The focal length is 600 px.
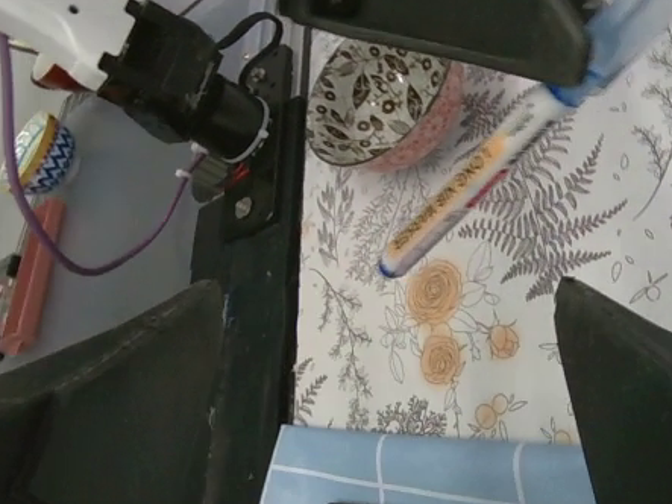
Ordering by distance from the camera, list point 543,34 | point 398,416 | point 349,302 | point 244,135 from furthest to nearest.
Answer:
point 244,135 → point 349,302 → point 398,416 → point 543,34

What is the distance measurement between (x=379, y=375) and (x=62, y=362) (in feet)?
0.90

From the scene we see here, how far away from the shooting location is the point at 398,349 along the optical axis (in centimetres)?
35.5

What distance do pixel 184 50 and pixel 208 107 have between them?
51 millimetres

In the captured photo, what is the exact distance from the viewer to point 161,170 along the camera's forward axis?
26.21 inches

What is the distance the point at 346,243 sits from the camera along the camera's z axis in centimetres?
41.8

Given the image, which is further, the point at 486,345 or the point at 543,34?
the point at 486,345

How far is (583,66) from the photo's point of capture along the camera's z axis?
0.434 ft

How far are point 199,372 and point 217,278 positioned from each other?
385mm

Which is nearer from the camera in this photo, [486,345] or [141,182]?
[486,345]

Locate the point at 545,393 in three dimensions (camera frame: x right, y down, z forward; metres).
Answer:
(0.101, 0.069, 0.283)

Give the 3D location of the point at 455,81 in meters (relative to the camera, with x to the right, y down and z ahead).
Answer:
(0.070, -0.099, 0.337)

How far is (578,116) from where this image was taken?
32.3cm

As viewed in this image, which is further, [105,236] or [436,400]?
[105,236]

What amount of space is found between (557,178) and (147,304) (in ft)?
1.33

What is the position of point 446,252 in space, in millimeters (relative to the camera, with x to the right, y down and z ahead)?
(67, 0, 355)

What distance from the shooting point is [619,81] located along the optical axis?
1.021 feet

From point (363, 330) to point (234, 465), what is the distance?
0.13 meters

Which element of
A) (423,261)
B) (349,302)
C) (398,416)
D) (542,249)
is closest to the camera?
(542,249)

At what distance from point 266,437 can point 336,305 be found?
0.10 m

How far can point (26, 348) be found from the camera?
73.3 centimetres

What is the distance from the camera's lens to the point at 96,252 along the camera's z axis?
2.315ft

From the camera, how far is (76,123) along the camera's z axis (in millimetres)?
929
